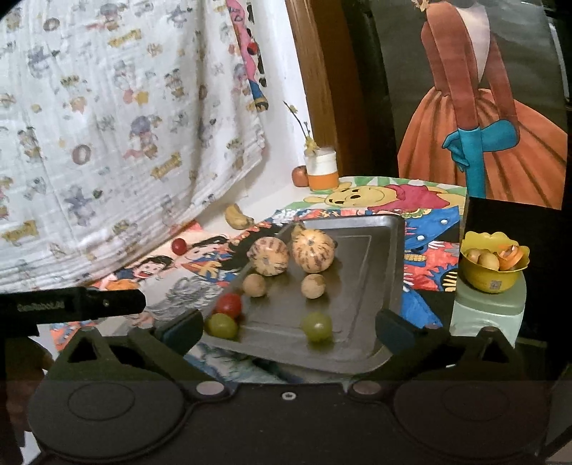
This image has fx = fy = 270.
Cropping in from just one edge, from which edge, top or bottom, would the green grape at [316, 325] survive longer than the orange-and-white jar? Top.
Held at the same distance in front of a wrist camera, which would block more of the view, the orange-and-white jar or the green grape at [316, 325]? The orange-and-white jar.
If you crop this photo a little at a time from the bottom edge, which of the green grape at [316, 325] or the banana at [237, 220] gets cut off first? The green grape.
